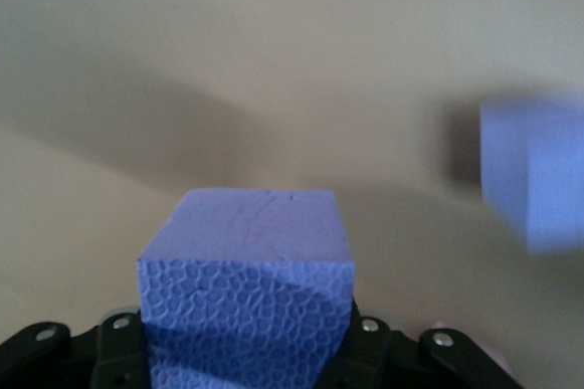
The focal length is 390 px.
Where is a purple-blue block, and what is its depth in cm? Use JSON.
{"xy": [247, 272], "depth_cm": 10.4}
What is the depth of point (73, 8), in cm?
23.8
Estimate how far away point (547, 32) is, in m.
0.224
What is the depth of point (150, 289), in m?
0.107
